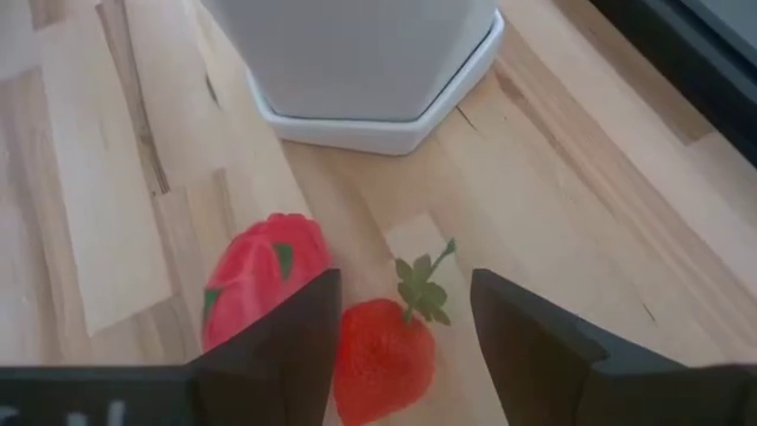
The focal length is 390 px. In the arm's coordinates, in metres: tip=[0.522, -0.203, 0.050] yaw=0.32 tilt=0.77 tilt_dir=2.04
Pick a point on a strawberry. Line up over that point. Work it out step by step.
Strawberry: pixel (381, 356)
Spot straight below the gripper: (416, 296)
Error right in the image ≈ -0.012 m
Error up in the image ≈ -0.020 m
Image right, in the arm's axes = (cos(yaw), sin(yaw)) = (cos(0.32), sin(0.32)) = (0.949, 0.315)
Image up, in the arm's axes = (-sin(yaw), cos(yaw)) = (-0.315, 0.949)
Move = error right × image right + error up × image up = -0.012 × (0.949, 0.315) + (-0.020) × (-0.315, 0.949) = (-0.005, -0.023) m
Goal = tip + move = (0.522, -0.203) + (-0.005, -0.023) = (0.517, -0.226) m
Length of the move = √((-0.005)² + (-0.023)²) = 0.024 m
Lined up before the move (within 0.02 m)? 0.024 ≥ 0.02, so no
